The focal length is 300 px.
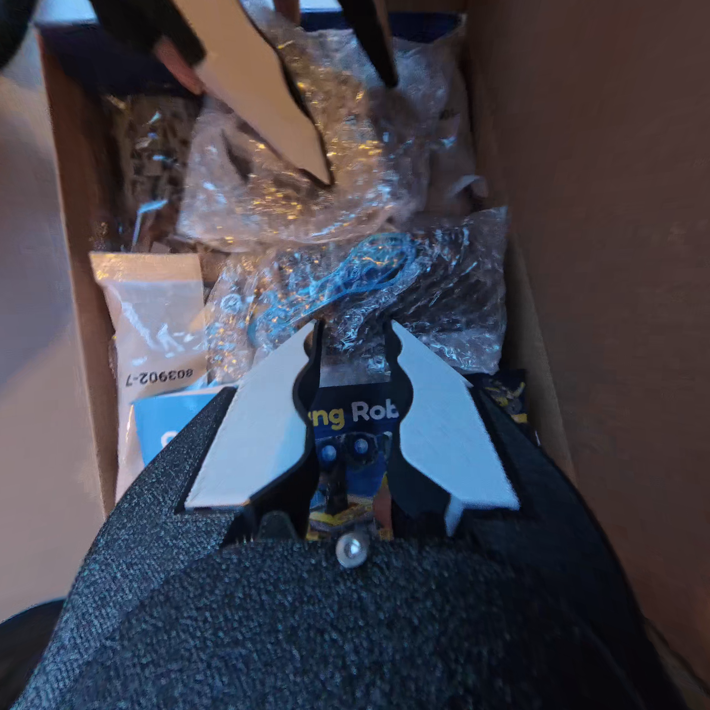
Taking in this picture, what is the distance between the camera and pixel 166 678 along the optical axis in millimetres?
39

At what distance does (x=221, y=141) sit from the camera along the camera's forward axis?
14.3cm

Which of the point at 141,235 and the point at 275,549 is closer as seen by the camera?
the point at 275,549

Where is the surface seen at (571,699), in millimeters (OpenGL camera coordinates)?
(27, -43, -37)

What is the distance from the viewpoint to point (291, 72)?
5.64 inches

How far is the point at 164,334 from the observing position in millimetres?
152

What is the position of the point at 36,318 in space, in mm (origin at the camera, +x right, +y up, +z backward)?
(-195, 22, -185)

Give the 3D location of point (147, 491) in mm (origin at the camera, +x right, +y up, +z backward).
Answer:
(-44, -29, -64)

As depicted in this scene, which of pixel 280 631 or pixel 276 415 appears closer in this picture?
pixel 280 631

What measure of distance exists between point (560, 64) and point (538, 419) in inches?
5.89

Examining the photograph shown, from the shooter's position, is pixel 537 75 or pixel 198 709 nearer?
pixel 198 709

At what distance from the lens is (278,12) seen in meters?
0.143

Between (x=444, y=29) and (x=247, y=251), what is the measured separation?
17.2cm

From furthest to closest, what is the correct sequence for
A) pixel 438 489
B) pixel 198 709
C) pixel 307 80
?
pixel 307 80 > pixel 438 489 > pixel 198 709

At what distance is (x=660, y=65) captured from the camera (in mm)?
82

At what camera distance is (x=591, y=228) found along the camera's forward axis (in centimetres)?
11.6

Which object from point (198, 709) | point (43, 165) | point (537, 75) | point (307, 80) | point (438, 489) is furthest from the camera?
point (43, 165)

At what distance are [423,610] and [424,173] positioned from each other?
18.6 centimetres

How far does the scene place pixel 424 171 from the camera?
0.166 metres

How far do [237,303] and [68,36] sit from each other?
0.478 feet

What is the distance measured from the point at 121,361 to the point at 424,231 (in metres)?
0.161

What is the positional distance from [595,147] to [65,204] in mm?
236

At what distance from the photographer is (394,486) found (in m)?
0.076
